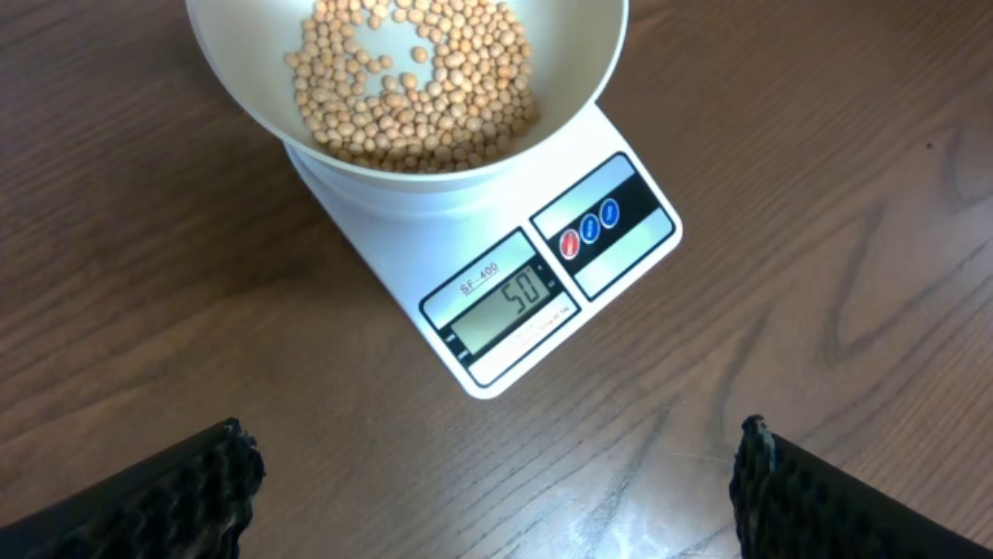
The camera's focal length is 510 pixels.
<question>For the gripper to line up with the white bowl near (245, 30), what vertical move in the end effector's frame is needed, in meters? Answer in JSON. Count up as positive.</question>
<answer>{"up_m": 0.074}</answer>
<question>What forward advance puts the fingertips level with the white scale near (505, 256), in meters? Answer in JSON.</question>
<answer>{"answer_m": 0.169}</answer>
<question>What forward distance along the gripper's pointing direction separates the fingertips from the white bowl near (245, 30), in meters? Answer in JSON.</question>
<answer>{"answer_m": 0.160}</answer>
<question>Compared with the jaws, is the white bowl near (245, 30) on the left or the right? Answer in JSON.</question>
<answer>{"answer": "left"}</answer>
